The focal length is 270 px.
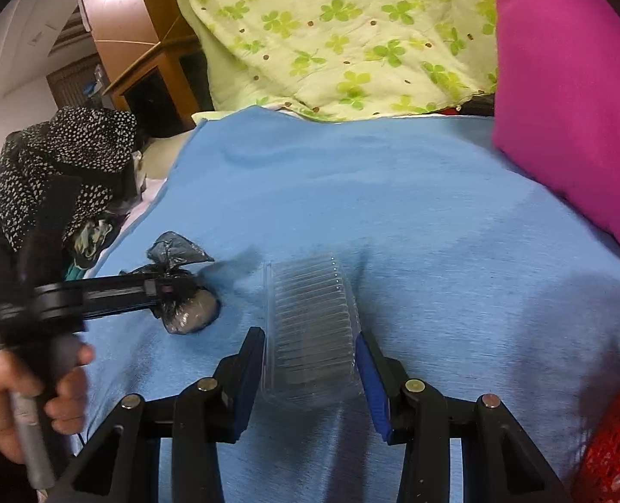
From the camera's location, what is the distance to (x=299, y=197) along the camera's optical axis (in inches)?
13.66

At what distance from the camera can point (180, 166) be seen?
0.578 m

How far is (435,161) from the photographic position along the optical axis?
0.331m

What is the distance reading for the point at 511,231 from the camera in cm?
20.5

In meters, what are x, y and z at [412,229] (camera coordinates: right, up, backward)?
(0.100, 0.022, -0.245)

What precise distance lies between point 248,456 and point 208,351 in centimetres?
10.0

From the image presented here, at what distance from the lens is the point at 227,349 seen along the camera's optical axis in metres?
0.206

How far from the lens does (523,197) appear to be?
9.03 inches

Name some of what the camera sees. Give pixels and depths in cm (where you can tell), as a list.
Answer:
- blue cloth [389, 197]: 29.3 cm
- magenta cushion [562, 90]
- green clover-print cloth [346, 34]
- red mesh basket [618, 447]
- clear ribbed plastic container [309, 335]

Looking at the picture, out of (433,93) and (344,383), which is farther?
(433,93)

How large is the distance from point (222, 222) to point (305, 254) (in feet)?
0.533

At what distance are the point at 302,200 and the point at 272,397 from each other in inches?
10.45

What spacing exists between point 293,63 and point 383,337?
78.7 centimetres

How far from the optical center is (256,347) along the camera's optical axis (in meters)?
0.103

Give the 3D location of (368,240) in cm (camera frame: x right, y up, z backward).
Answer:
(5.6, 1.1, -25.1)

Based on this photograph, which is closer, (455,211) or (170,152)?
(455,211)

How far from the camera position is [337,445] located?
5.11 inches

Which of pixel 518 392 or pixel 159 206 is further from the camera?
pixel 159 206
